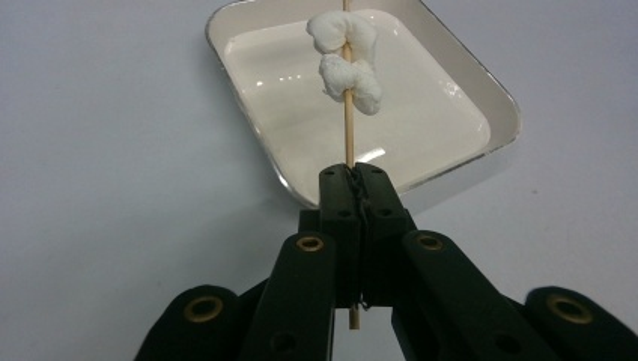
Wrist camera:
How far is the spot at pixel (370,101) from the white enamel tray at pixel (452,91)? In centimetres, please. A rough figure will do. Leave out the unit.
14
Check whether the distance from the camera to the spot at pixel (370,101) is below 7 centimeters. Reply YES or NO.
NO
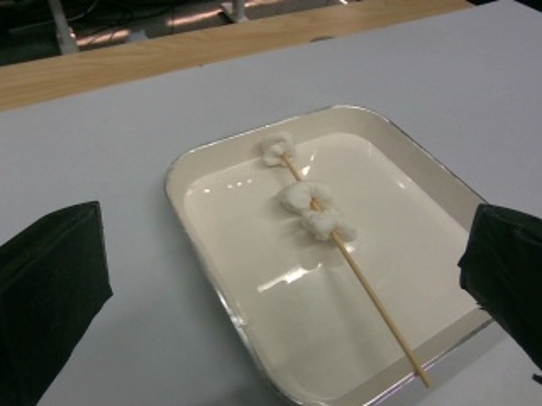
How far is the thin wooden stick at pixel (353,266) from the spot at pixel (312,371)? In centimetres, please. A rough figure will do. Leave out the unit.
5
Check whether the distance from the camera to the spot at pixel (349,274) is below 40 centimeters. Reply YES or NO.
YES
